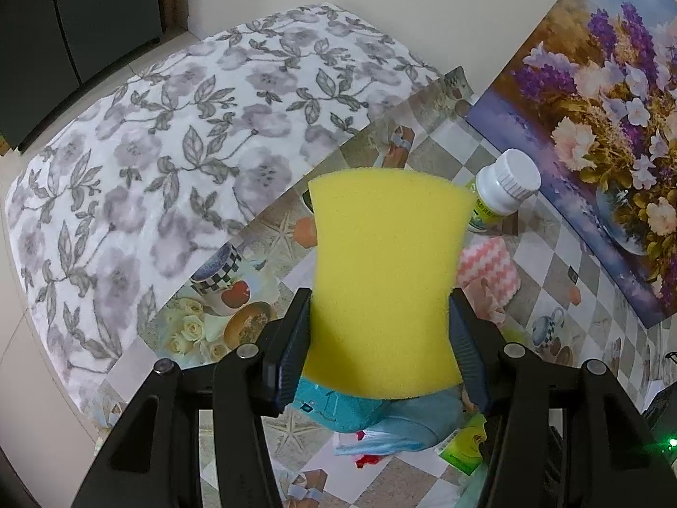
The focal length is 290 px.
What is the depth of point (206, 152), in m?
0.276
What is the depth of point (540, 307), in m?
0.326
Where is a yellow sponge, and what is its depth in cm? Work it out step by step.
Location: (390, 228)
Edges: (314, 281), (453, 285)
Apparent size = √((453 - 314)² + (285 - 281)²) = 139 px
Physical size ≈ 5.7 cm
Distance from the camera = focal length × physical size / apparent size = 290 × 5.7 / 139 = 11.9 cm
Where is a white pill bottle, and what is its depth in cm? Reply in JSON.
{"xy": [504, 183], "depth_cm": 26.5}
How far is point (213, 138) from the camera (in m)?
0.286
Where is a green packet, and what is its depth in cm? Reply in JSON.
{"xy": [459, 448], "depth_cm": 20.6}
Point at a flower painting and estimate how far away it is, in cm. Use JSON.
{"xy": [606, 133], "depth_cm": 31.3}
